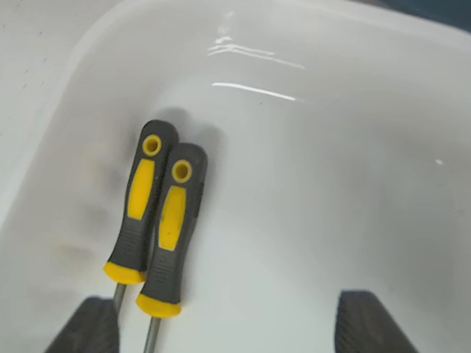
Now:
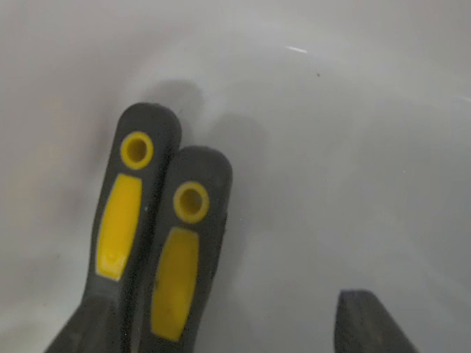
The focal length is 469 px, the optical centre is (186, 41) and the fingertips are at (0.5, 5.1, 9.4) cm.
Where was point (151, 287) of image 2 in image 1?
[159, 220]
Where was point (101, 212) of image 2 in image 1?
[131, 183]
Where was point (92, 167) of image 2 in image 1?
[126, 157]
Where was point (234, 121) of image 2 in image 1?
[210, 130]
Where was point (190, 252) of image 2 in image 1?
[181, 199]
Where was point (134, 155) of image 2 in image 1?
[150, 148]
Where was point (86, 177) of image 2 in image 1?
[122, 163]
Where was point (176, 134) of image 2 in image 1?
[175, 137]
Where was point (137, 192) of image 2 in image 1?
[152, 169]
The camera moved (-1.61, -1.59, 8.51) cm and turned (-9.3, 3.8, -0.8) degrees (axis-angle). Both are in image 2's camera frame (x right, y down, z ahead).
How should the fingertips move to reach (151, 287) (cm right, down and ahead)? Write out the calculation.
Match in image 1: (159, 220)
Lens distortion: small
Without the rotation = (159, 220) rotated by (9.3, -3.8, 0.8) degrees = (128, 137)
Disparity in y = 137 - 287 = -150 px
Pixels from centre = 137 - 41 = 96 px
Depth = (focal length * move down - pixels from centre * move ahead) / disparity = (469 * (-1.59) - 96 * 8.51) / (-150) = (-745.71 - 816.96) / (-150) = -1562.67 / (-150) = 10.4 cm
Right of the camera ≈ -0.8 cm
Down from the camera ≈ 5.1 cm
Offset = (right, down, depth) - fingertips = (-0.8, 5.1, 10.4) - (0.5, 5.1, 9.4) = (-1.3, 0.0, 1.0) cm
Would closing now pinch that exact spot? maybe
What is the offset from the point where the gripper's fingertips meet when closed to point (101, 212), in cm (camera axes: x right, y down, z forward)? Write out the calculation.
Match in image 1: (131, 183)
Lens distortion: small
Without the rotation = (131, 183) rotated by (9.3, -3.8, 0.8) degrees = (100, 103)
Disparity in y = 103 - 212 = -109 px
Pixels from centre = 103 - 41 = 62 px
Depth = (focal length * move down - pixels from centre * move ahead) / disparity = (469 * (-1.59) - 62 * 8.51) / (-109) = (-745.71 - 527.62) / (-109) = -1273.33 / (-109) = 11.7 cm
Right of the camera ≈ -2.1 cm
Down from the camera ≈ 4.0 cm
Offset = (right, down, depth) - fingertips = (-2.1, 4.0, 11.7) - (0.5, 5.1, 9.4) = (-2.6, -1.1, 2.3) cm
Would closing now pinch that exact spot? no
